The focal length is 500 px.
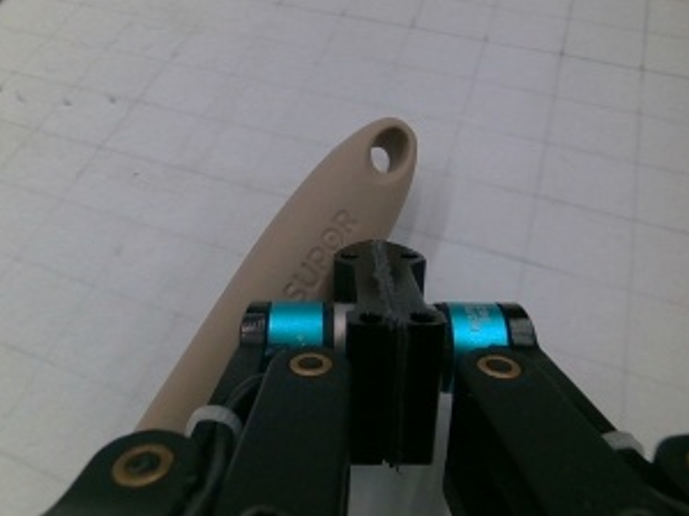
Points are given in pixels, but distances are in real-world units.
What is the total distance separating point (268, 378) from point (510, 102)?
120 millimetres

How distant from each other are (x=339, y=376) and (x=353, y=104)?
105mm

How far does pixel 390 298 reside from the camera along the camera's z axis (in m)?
0.079

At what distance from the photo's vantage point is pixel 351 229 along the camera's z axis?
9.9 cm

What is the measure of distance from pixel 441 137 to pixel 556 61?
50 mm

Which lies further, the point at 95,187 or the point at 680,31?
the point at 680,31

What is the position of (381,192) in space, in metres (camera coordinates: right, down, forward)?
(0.007, -0.013, 0.101)

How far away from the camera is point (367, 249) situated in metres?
0.095

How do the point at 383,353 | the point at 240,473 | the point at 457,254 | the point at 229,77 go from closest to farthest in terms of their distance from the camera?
1. the point at 240,473
2. the point at 383,353
3. the point at 457,254
4. the point at 229,77

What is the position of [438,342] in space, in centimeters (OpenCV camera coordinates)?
(1.3, 1.2, 7.2)

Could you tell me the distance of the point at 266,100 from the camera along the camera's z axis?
5.95 inches

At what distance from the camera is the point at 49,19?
0.175 m

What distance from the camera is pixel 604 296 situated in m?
0.116

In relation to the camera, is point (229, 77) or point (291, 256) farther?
point (229, 77)

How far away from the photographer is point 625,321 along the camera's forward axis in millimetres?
113

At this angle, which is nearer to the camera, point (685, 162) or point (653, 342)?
point (653, 342)

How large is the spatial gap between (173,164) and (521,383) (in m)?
0.110

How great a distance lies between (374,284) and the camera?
3.28 inches

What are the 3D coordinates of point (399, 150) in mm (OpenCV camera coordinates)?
(11, -22, 106)

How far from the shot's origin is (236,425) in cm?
6.4

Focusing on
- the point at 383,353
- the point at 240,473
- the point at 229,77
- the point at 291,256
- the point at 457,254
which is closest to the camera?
the point at 240,473

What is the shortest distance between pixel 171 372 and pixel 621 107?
0.465 ft

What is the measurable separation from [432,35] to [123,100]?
10.1cm
